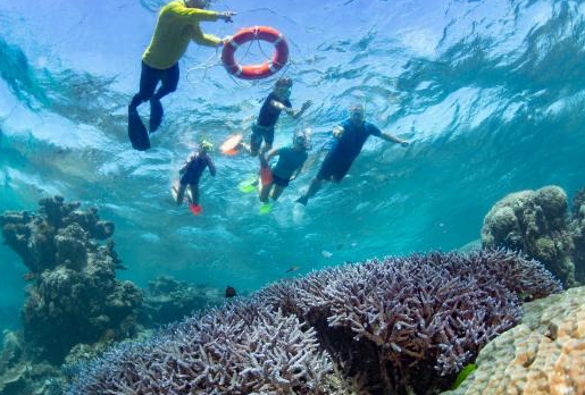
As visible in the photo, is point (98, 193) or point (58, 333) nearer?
point (58, 333)

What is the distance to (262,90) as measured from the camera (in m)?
16.8

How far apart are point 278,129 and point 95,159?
9661mm

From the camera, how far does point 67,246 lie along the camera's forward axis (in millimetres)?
12133

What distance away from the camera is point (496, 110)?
22.1 m

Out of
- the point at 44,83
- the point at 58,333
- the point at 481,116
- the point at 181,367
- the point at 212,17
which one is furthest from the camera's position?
the point at 481,116

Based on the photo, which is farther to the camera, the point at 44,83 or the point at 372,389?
the point at 44,83

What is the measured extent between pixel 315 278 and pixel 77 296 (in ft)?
28.3

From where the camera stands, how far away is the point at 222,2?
44.9ft

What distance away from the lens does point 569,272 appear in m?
9.56

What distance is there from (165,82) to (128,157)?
14606 mm

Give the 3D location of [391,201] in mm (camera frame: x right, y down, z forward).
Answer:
(7278, 321, 32316)

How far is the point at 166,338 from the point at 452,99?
732 inches

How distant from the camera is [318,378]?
11.5ft

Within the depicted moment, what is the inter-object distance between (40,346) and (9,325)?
28.5m

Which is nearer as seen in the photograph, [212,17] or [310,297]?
[310,297]

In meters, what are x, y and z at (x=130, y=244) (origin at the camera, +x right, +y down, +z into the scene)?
(-13.90, 4.05, 36.59)

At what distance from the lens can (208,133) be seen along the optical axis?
1958 cm

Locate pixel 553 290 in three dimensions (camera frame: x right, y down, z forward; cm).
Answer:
(294, 105, 495)

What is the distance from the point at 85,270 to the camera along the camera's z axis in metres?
11.9

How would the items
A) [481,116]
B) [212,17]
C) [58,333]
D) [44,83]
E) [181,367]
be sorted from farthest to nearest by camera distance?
[481,116], [44,83], [58,333], [212,17], [181,367]

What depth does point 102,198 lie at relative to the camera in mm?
26946

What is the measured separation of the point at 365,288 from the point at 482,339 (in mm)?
1172
